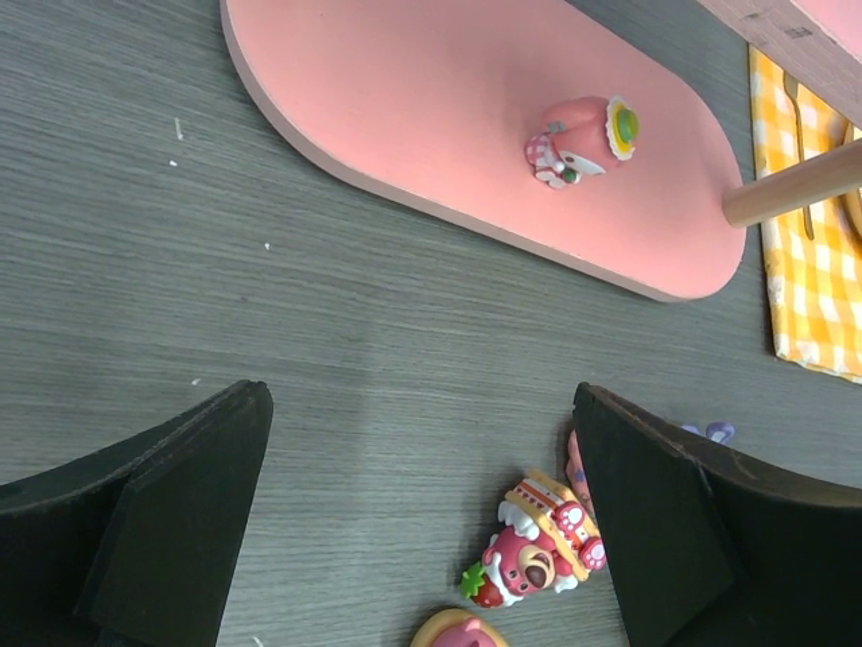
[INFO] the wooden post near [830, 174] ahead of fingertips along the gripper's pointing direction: 21 cm
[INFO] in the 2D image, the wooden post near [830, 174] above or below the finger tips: above
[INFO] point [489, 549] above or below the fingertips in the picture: below
